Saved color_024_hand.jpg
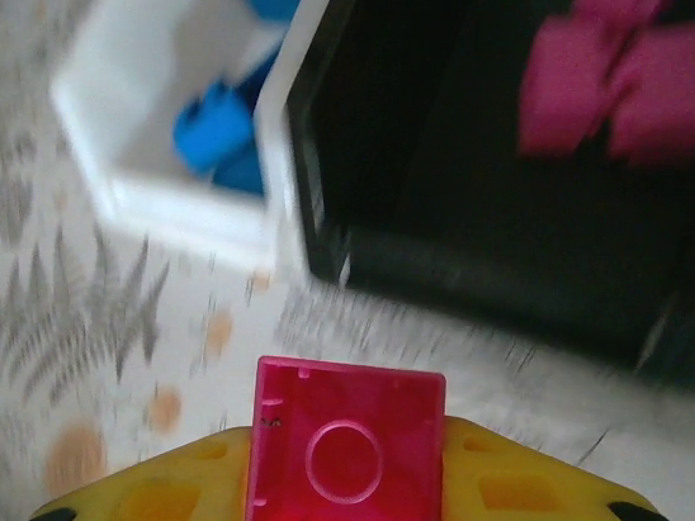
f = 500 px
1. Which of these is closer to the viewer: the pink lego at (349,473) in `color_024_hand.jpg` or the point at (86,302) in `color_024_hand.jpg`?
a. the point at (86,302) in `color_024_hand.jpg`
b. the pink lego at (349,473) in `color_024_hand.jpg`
b.
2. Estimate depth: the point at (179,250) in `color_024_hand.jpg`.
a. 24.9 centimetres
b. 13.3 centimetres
a.
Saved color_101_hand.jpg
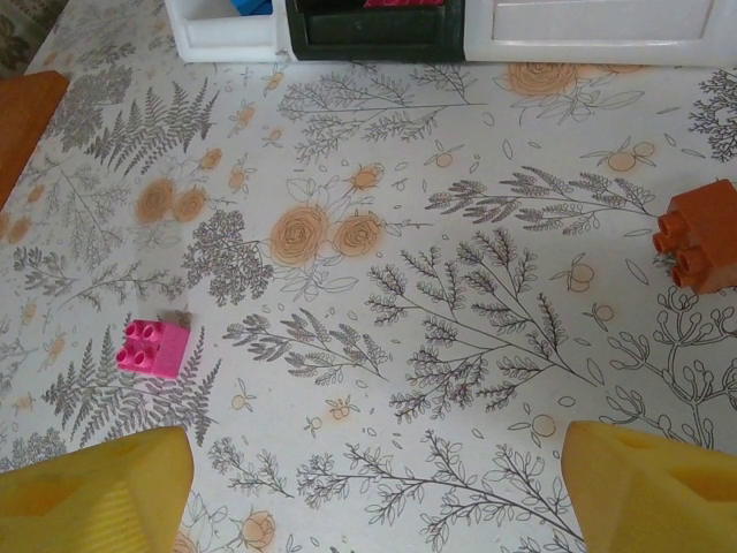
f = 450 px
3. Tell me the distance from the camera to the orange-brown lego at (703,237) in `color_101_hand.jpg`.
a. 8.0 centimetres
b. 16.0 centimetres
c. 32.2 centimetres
b.
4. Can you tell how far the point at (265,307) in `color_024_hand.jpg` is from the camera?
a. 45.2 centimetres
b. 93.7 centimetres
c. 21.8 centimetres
c.
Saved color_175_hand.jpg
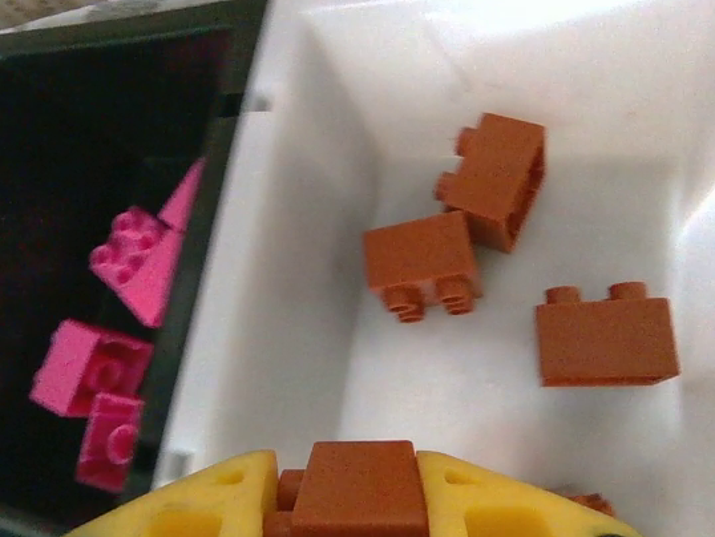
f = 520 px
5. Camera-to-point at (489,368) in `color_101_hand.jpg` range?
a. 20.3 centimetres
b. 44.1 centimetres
a.
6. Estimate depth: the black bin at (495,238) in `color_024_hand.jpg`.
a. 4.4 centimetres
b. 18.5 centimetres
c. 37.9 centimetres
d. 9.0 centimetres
b.
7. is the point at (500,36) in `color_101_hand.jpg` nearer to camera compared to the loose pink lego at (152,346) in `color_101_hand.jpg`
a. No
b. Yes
b.
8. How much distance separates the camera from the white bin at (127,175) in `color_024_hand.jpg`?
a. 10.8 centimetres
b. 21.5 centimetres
b.
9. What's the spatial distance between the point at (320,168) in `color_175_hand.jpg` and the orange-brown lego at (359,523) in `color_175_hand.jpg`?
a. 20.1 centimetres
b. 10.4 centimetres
b.
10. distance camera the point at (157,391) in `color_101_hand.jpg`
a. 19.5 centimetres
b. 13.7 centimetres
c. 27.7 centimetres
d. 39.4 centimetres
c.
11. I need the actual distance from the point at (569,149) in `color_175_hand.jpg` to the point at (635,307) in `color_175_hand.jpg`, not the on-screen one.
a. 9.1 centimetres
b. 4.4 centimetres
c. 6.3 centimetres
c.
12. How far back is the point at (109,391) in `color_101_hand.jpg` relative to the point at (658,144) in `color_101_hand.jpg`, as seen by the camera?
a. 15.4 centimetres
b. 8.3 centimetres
b.
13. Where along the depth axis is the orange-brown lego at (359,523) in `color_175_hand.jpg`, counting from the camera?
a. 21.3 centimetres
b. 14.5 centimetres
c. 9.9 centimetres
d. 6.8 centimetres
d.
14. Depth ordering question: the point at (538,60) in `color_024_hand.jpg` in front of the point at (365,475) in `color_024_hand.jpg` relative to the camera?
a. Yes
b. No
b.
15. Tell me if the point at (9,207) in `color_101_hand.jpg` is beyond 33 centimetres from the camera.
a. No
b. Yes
b.
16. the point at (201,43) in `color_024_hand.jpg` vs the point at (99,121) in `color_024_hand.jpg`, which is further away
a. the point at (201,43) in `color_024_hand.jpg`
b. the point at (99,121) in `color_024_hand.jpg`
a.
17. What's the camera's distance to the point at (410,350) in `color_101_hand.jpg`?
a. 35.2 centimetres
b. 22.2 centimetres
b.
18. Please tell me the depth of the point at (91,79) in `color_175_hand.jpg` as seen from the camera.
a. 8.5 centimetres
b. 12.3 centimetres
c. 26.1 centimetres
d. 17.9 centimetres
d.
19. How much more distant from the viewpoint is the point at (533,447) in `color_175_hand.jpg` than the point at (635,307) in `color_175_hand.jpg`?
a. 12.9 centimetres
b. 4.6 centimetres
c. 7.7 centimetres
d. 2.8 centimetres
d.
